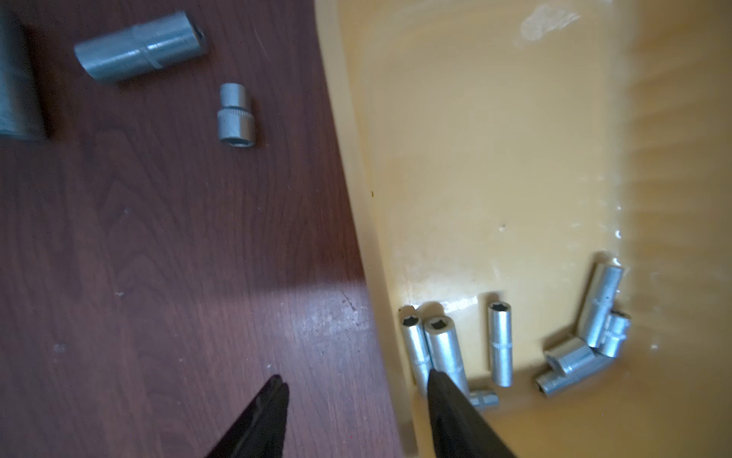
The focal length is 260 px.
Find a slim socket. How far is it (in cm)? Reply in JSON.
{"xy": [608, 274], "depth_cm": 14.6}
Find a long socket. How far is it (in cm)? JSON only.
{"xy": [440, 333], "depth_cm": 13.5}
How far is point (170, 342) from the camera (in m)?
0.144
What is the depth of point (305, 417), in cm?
16.0
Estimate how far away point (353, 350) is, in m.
0.154
